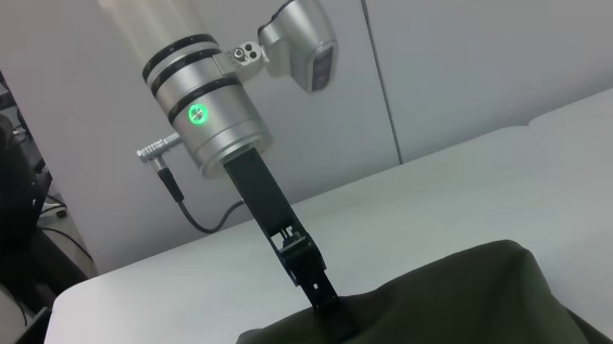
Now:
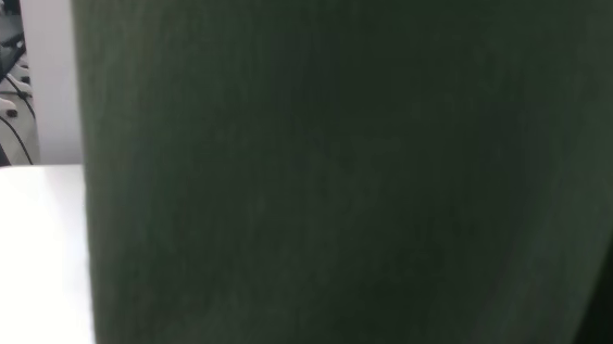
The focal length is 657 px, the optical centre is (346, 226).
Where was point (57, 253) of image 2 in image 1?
[130, 341]
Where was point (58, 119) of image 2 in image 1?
[99, 234]
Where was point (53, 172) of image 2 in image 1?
[109, 276]
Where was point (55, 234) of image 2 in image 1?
[125, 327]
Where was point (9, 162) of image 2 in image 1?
[72, 263]
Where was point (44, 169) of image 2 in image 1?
[101, 277]
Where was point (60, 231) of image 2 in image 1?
[127, 323]
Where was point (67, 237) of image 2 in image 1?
[134, 326]
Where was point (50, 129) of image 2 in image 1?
[96, 243]
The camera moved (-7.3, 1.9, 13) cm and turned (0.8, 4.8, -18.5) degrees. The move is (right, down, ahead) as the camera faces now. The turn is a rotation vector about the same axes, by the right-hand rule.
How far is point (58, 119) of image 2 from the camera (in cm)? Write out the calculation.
Match in image 1: (99, 234)
Lens distortion: small
Without the rotation = (99, 234) rotated by (-0.8, -4.8, 18.5) degrees = (44, 153)
Shift in y = 153 − 119 = 34 px
Pixels from centre = 153 − 226 = -73 px
Depth = (focal length × move down − pixels from centre × move ahead) ÷ shift = (657 × 1.9 − (-73) × 13) ÷ 34 = (1248.3 − (-949)) ÷ 34 = 2197.3 ÷ 34 = 64.6 cm
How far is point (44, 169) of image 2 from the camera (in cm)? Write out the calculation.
Match in image 1: (101, 277)
Lens distortion: small
Without the rotation = (101, 277) rotated by (-0.8, -4.8, 18.5) degrees = (32, 196)
Shift in y = 196 − 169 = 27 px
Pixels from centre = 196 − 226 = -30 px
Depth = (focal length × move down − pixels from centre × move ahead) ÷ shift = (657 × 1.9 − (-30) × 13) ÷ 27 = (1248.3 − (-390)) ÷ 27 = 1638.3 ÷ 27 = 60.7 cm
